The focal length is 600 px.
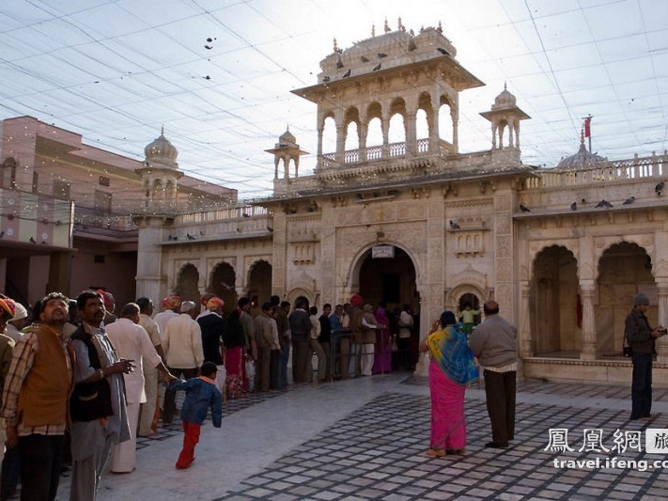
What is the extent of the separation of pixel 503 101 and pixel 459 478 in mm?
11815

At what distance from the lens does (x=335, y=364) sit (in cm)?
1375

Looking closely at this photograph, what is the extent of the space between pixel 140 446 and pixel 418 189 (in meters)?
10.5

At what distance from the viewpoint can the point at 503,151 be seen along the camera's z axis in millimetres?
14801

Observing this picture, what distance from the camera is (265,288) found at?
22873mm

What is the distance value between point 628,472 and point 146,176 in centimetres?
2001

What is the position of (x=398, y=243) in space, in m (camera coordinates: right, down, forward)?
(1.75, -0.18, 16.08)

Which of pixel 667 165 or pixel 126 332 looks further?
pixel 667 165

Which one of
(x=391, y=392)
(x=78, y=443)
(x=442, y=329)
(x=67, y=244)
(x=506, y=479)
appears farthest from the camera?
(x=67, y=244)

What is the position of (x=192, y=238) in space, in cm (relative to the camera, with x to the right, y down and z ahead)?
(-504, -44, 2148)

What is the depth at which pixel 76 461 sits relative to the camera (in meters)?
4.37

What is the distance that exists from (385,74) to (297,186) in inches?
165

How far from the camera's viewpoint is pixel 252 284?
22.7 meters

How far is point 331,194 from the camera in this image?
16789 mm

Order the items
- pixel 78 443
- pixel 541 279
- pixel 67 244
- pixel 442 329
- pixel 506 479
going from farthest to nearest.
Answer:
pixel 67 244, pixel 541 279, pixel 442 329, pixel 506 479, pixel 78 443

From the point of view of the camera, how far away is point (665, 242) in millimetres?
12963

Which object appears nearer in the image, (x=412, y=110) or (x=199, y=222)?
(x=412, y=110)

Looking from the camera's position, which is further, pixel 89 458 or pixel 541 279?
pixel 541 279

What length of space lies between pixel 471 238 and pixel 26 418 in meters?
12.3

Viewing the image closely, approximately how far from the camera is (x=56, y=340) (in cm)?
418

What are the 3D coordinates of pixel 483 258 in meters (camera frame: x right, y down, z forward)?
(3.71, 0.21, 14.78)

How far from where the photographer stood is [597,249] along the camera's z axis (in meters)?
13.7

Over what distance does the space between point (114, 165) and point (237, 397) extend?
21.7 m
